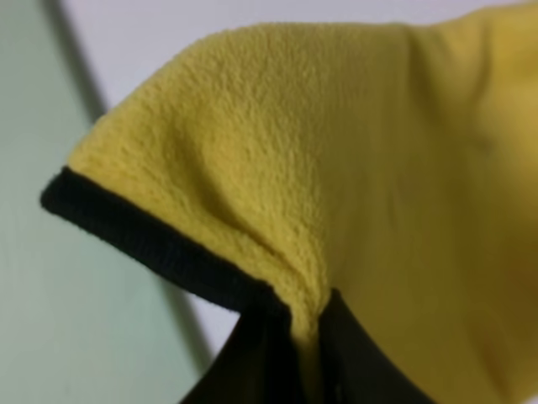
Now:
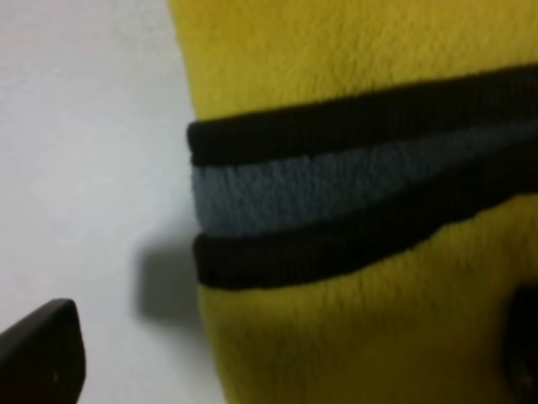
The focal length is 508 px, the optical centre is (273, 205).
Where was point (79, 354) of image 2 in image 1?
on the gripper
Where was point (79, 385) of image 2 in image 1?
on the gripper
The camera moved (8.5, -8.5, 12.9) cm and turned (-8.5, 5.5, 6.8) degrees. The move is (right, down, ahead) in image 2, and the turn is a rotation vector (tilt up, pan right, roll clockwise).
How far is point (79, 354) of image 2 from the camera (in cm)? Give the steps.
Same point in image 1: it moves with the camera, so can't triangulate
Depth by eye ≈ 11.9 cm
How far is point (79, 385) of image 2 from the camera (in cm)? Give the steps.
Same point in image 1: it moves with the camera, so can't triangulate
Depth by eye ≈ 11.9 cm
